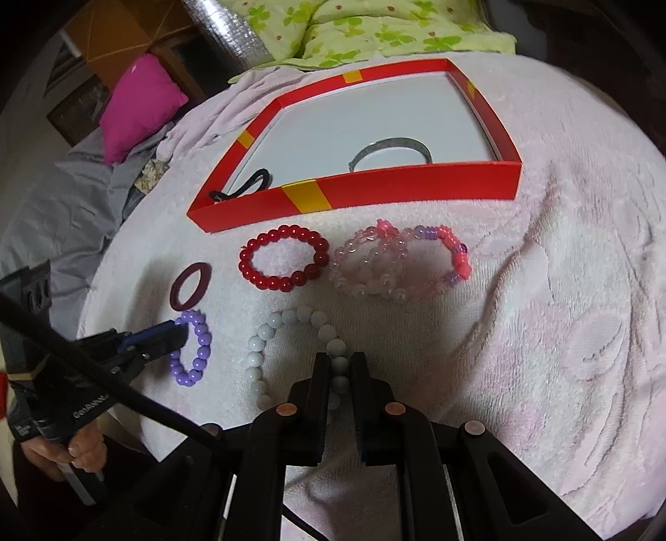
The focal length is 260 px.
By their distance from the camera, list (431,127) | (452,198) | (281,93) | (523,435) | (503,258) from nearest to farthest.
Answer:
(523,435) < (503,258) < (452,198) < (431,127) < (281,93)

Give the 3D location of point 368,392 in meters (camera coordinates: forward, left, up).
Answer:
(0.087, -0.011, -0.036)

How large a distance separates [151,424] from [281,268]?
18.8 cm

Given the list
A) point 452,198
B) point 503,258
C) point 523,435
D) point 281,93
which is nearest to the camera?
point 523,435

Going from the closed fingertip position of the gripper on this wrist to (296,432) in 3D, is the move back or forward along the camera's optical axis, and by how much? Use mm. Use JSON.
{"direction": "back", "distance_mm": 57}

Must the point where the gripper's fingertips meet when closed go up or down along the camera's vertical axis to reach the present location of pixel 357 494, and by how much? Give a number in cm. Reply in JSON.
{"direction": "down", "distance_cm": 5.9}

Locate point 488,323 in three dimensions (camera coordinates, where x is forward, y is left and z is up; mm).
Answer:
(100, -68, -14)

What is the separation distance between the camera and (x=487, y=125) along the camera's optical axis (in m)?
0.144

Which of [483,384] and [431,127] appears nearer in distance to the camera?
[483,384]

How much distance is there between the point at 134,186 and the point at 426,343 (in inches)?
32.40

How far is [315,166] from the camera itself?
0.197m

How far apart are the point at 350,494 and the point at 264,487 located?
7.4 cm

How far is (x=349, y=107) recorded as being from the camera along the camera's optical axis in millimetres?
239

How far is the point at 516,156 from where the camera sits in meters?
0.105

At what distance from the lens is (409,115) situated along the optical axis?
0.632 feet

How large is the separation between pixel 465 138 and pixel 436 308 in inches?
5.79

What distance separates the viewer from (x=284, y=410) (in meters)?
0.078

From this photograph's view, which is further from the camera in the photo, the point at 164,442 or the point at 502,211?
the point at 164,442

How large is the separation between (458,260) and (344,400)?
0.089m

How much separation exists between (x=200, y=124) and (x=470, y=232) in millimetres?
656

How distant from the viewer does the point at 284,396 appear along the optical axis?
0.417 feet

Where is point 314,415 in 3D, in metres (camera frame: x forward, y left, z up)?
(0.077, 0.007, -0.040)

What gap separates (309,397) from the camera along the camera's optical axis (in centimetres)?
8.7

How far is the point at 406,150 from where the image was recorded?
17.0 cm

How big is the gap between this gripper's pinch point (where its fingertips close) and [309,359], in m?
0.016

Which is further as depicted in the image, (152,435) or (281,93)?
(281,93)

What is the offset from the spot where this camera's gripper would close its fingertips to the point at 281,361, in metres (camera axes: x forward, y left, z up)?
(0.008, 0.032, -0.002)
